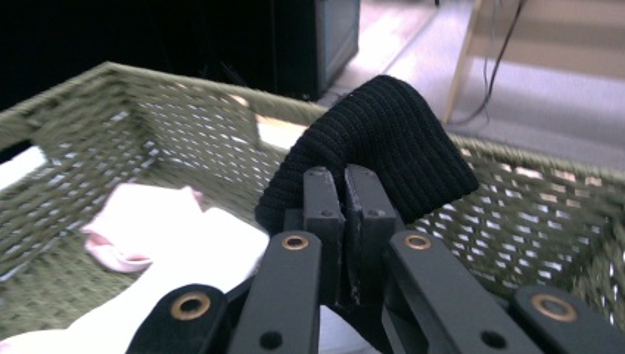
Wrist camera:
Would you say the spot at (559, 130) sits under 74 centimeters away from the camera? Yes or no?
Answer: no
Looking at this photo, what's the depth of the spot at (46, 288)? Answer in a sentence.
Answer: The camera sees the spot at (46, 288) at a depth of 25.0 centimeters.
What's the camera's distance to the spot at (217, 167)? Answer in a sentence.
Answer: Judging by eye, the spot at (217, 167) is 31.5 centimeters from the camera.
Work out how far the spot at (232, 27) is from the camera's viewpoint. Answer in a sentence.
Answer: Looking through the camera, the spot at (232, 27) is about 135.6 centimeters away.
